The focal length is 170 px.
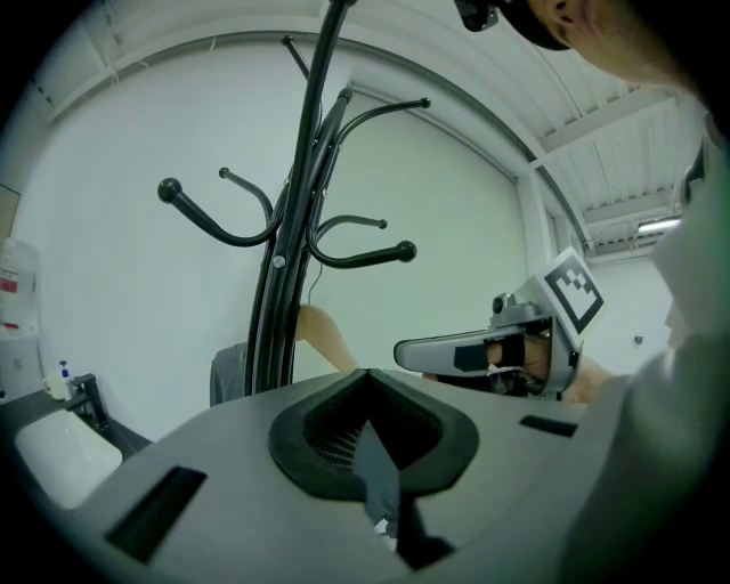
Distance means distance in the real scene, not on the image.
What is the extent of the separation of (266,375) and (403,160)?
105.2 centimetres

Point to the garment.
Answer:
[232,376]

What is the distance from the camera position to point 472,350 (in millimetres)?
116

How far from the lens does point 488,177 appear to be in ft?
3.391

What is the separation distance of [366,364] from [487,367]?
618 mm

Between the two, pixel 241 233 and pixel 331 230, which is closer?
pixel 241 233

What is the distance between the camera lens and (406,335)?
0.729m

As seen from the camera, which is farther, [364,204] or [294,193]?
[364,204]

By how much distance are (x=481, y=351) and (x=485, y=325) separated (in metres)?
1.012

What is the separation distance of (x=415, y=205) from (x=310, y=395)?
2.930 feet

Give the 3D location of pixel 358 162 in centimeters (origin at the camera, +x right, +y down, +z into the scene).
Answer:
(-3.6, -60.6, 70.6)

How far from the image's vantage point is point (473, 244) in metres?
0.899

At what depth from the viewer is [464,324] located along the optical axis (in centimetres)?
84.1

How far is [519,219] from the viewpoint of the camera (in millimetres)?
1139

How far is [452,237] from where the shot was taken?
0.844 metres

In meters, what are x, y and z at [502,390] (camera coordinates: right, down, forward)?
(0.117, 0.087, 0.113)

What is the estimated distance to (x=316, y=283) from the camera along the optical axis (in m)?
0.629
